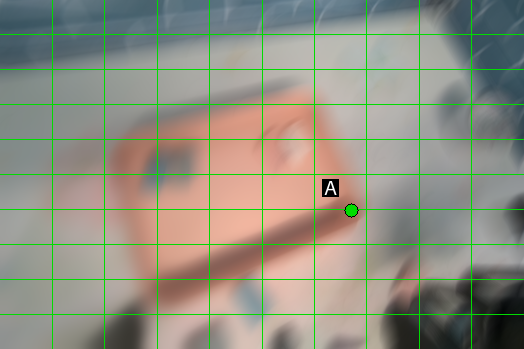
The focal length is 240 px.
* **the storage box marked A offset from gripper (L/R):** 4.6 inches to the right
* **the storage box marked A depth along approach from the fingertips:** 8.1 inches
